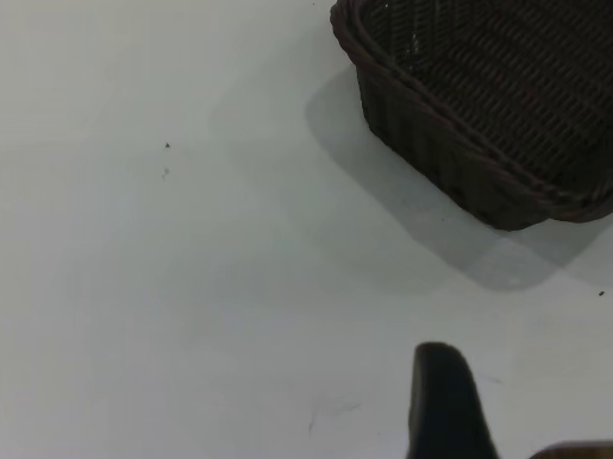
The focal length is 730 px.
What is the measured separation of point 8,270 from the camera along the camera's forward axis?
45.6cm

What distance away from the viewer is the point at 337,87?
20.95 inches

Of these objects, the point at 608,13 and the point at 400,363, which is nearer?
the point at 400,363

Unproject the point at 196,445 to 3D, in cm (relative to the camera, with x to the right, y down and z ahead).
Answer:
(-6.0, 12.0, 40.4)

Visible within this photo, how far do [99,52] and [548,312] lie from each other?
1.199 ft

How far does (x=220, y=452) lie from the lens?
402 mm

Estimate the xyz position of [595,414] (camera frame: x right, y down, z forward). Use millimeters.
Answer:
(164, 105, 419)

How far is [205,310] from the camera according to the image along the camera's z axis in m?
0.445

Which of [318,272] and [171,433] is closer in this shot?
[171,433]

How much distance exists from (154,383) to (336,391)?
105 mm

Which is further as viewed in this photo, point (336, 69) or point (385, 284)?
point (336, 69)

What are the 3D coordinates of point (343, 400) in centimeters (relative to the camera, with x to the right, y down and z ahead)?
(2.1, 9.8, 41.9)

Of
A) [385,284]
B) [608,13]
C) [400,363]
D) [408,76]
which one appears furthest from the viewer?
[608,13]

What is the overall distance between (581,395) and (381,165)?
0.192 meters

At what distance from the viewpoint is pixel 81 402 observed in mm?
415

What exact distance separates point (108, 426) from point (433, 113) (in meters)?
0.250

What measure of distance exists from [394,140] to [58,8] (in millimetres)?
283

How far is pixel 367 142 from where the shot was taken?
0.510 meters

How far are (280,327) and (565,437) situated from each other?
173mm

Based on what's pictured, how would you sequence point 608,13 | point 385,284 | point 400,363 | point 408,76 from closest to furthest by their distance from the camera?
1. point 400,363
2. point 408,76
3. point 385,284
4. point 608,13

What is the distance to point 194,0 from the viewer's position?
22.52 inches

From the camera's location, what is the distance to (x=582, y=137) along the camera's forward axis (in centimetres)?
48.9

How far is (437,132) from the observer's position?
0.406 metres
